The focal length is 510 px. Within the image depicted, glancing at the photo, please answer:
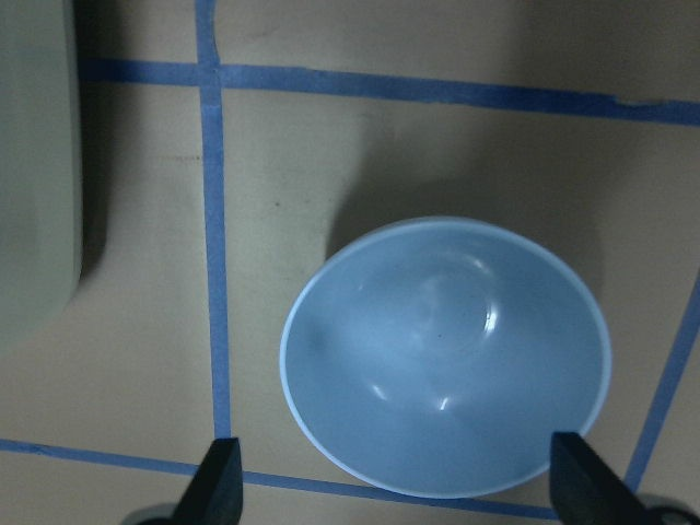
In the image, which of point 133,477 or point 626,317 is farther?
point 133,477

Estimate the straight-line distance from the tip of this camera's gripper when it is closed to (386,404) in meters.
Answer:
0.11

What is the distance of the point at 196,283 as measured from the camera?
0.877ft

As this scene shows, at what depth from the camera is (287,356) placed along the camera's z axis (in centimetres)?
21.4

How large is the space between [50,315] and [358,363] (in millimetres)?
153

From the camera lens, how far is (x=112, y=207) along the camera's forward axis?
25.4 cm

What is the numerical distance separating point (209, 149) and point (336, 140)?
0.198ft

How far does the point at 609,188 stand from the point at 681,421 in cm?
14.3

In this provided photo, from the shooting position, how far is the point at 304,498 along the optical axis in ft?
1.06

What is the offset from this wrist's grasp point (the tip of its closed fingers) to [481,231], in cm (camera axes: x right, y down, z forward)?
(3.6, -7.0, 3.2)

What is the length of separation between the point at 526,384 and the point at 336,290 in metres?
0.10

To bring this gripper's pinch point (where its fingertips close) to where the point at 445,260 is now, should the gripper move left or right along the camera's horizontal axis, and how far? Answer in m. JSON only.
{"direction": "right", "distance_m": 0.032}

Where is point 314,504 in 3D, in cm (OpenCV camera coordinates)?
(-2.5, 15.3, 32.3)

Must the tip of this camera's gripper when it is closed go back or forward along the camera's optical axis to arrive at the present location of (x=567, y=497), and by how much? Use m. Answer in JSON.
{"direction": "back", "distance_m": 0.026}

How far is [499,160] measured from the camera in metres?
0.23

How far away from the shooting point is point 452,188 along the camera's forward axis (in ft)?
0.78

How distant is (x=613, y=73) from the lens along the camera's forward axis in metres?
0.21

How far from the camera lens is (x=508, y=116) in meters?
0.22

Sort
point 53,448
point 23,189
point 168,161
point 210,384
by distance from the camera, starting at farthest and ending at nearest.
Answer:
point 53,448 → point 210,384 → point 168,161 → point 23,189

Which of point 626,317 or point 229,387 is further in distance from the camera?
point 229,387

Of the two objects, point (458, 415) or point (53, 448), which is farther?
point (53, 448)

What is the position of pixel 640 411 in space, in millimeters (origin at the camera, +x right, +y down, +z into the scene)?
(156, 80, 275)

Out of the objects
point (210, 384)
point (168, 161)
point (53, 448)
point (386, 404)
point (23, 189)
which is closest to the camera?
point (23, 189)

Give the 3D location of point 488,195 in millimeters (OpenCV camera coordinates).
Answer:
(63, -32, 236)

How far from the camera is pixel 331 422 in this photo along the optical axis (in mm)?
242

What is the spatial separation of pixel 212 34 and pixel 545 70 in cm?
14.3

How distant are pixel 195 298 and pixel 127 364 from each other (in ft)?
0.21
